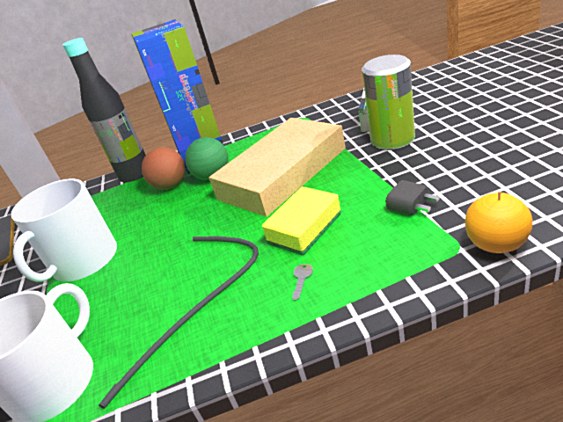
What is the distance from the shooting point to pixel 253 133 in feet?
2.77

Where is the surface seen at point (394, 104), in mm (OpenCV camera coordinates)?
(156, -147, 646)

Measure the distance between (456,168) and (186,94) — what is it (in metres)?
0.40

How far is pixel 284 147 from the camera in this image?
687mm

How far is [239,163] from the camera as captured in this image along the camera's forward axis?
67.8cm

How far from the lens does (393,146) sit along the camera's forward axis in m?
0.68

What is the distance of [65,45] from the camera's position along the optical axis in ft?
2.23

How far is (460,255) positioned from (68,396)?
414 millimetres

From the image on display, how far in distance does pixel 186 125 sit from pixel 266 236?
0.869 feet

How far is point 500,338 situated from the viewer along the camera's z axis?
51.89 inches

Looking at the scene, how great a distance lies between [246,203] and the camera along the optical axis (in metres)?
0.64

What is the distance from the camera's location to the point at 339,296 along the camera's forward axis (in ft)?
1.58

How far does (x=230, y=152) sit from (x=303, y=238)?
318mm

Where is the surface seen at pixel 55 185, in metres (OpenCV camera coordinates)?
(-0.301, -0.035, 0.624)

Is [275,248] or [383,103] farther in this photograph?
[383,103]

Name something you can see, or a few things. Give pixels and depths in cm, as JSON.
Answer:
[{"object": "bottle", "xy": [106, 115], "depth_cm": 73.0}, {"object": "box", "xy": [277, 165], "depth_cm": 64.8}, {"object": "mug", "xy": [43, 357], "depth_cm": 41.5}]

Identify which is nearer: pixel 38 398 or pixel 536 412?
pixel 38 398

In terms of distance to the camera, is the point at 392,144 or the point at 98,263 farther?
the point at 392,144
